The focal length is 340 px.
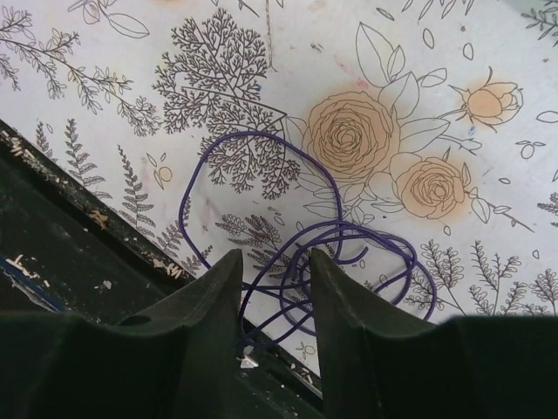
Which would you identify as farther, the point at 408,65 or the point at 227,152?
the point at 227,152

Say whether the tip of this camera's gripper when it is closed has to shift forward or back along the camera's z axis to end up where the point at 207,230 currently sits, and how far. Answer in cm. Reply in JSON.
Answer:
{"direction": "forward", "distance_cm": 2.7}

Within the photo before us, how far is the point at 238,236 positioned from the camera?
0.173 metres

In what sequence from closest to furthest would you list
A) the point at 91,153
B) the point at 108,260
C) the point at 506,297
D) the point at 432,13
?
the point at 432,13 < the point at 506,297 < the point at 91,153 < the point at 108,260

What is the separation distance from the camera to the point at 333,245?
0.537 feet

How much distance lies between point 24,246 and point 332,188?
0.194 m

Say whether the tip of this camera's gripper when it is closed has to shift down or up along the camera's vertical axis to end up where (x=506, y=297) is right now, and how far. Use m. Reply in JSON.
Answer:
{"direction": "down", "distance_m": 0.019}

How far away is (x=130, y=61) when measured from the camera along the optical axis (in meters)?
0.157

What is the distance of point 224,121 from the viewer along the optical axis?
156mm

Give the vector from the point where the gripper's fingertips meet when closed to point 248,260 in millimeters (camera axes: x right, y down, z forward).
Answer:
(-14, 5, 27)

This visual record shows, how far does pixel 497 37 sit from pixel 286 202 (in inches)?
4.11

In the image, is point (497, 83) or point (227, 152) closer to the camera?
point (497, 83)

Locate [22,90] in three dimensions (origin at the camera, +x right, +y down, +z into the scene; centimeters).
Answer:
(-13.2, -6.3, 17.4)

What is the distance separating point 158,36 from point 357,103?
92 millimetres

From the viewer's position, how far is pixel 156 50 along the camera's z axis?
15.3 cm

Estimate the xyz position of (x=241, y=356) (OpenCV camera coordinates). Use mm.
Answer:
(-22, 85, 202)

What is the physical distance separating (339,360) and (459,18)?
127 mm

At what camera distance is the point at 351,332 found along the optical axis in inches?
2.59

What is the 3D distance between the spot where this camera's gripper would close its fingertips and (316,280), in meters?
0.026

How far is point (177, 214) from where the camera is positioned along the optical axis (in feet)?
0.580

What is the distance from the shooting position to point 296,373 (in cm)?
19.6

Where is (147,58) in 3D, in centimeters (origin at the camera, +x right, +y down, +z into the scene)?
(-6.0, -7.1, 15.5)

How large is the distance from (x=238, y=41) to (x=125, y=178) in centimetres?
8.9

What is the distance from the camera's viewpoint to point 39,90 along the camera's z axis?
172 millimetres

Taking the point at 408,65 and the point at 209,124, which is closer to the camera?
the point at 408,65

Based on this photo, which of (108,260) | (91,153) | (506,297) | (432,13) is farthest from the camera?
(108,260)

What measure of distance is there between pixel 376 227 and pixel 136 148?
0.123 m
